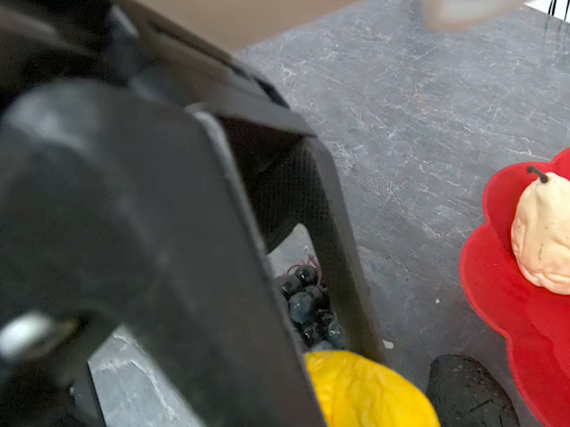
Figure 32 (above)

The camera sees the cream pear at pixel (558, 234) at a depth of 22.4cm.
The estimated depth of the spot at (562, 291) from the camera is 24.4cm.
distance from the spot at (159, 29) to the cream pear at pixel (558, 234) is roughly 26.0cm
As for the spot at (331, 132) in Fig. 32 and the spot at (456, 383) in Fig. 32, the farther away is the spot at (331, 132) in Fig. 32.
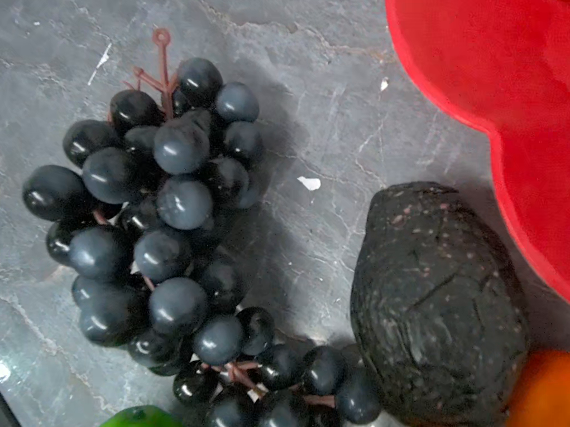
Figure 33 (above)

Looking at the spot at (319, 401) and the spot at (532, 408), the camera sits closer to the spot at (532, 408).
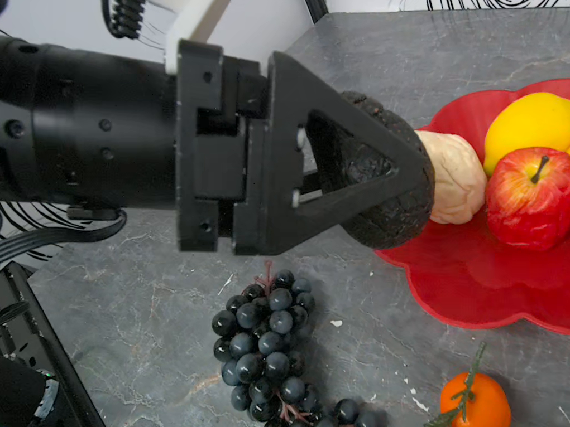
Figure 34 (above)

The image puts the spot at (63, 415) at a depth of 39.0cm.
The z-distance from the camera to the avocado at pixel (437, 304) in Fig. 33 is 9.5cm.
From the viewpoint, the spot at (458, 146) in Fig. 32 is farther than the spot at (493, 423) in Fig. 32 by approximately 20.9cm.
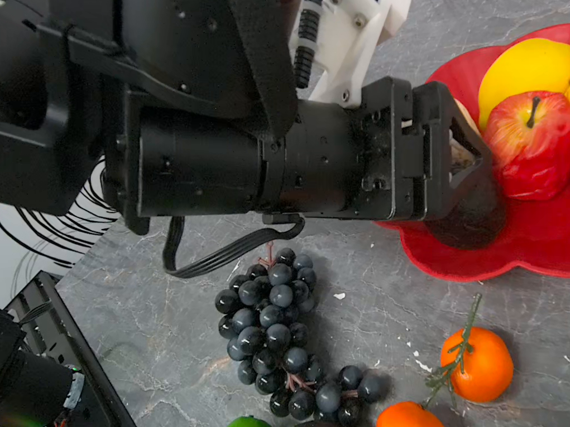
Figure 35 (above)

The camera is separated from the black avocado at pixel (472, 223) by 24.8cm.
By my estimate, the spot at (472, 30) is 46.3cm from the camera.
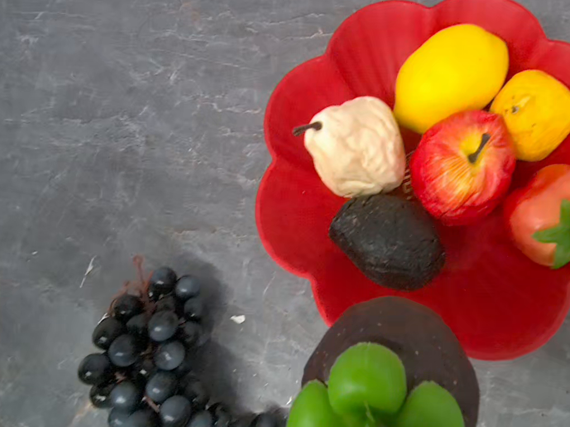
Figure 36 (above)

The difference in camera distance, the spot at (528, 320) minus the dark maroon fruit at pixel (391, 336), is 9.2cm.
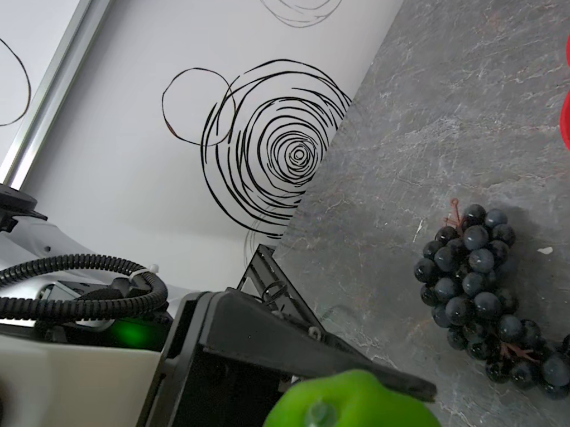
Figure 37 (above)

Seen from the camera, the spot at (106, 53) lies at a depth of 64.3cm.
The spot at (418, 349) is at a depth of 32.7cm.
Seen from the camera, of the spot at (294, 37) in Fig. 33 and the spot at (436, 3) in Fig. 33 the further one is the spot at (294, 37) in Fig. 33.
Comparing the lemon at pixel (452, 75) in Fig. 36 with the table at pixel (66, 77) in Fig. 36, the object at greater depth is the table.
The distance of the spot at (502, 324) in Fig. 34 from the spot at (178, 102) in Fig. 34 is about 20.9cm.
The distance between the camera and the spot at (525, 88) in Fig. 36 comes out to 22.6cm.
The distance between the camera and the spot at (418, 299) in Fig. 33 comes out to 9.8cm.
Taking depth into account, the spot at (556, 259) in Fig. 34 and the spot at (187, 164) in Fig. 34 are 28.0cm apart.
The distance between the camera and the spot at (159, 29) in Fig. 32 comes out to 7.1cm.
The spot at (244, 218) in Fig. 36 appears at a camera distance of 33.0cm.
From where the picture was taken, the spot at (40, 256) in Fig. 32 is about 4.2cm away.
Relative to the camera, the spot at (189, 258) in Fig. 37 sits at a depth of 75.0cm.
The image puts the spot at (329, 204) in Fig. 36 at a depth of 29.5cm.
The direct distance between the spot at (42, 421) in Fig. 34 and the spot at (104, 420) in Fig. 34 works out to 6.4cm.
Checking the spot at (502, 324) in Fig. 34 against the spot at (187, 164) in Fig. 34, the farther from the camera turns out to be the spot at (502, 324) in Fig. 34.
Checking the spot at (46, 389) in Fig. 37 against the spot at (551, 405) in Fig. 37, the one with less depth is the spot at (46, 389) in Fig. 37.
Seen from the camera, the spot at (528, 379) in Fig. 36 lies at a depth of 22.4cm.
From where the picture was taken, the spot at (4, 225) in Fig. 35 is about 66.4cm away.
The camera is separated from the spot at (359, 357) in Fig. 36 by 9.8cm.
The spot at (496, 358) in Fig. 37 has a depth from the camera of 23.8cm.
